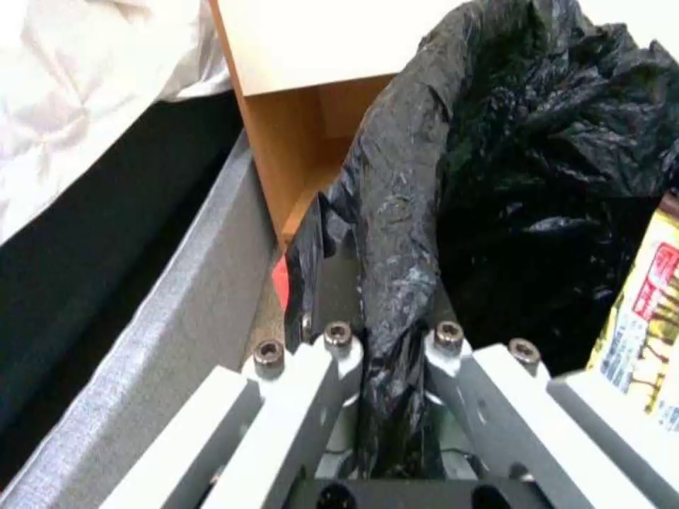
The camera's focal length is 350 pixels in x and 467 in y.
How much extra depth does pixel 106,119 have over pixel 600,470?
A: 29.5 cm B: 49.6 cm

A

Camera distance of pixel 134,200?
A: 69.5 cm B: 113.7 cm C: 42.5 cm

C

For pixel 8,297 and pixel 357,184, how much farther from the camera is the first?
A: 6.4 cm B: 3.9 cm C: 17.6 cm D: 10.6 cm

C

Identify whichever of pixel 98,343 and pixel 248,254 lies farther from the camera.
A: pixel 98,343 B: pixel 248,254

B

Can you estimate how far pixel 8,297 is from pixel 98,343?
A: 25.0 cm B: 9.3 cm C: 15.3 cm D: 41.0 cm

B

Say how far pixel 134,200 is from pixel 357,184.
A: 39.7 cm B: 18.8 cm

A

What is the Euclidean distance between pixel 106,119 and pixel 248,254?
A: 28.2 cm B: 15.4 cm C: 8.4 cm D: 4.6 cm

A

